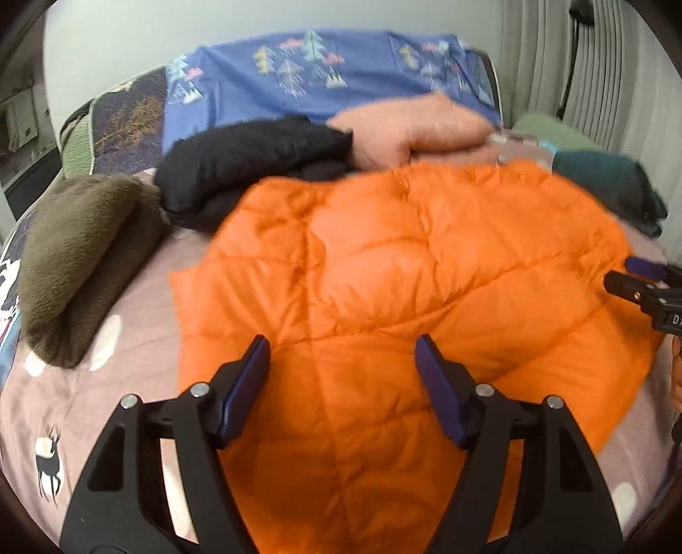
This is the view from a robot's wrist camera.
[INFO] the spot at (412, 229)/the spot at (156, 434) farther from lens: The spot at (412, 229).
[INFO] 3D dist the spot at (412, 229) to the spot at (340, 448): 139 mm.
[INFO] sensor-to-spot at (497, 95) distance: 898 mm.
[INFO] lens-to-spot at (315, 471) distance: 84 mm.
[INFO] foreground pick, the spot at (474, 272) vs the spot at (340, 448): The spot at (340, 448).
